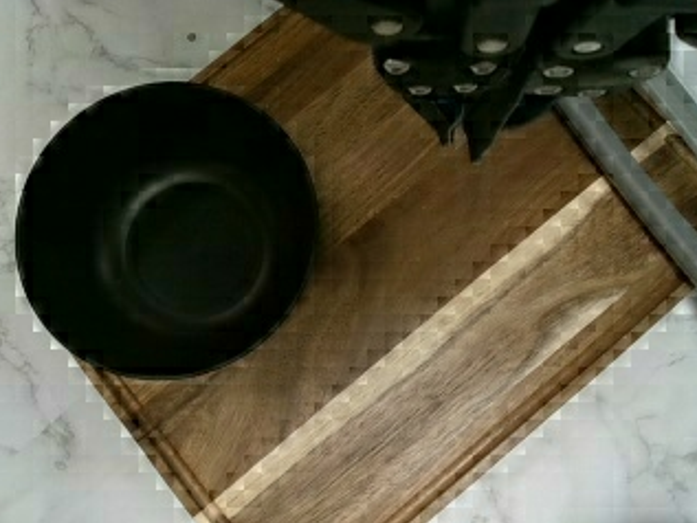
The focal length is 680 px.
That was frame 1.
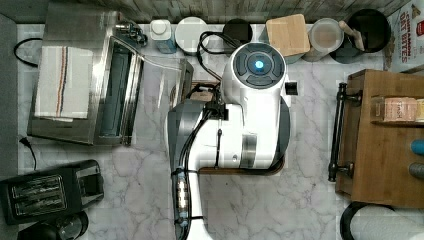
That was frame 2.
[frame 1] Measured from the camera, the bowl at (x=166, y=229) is 17.3in away.
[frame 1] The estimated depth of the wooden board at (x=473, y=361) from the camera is 16.6in.
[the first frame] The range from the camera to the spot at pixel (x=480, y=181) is 17.3in.
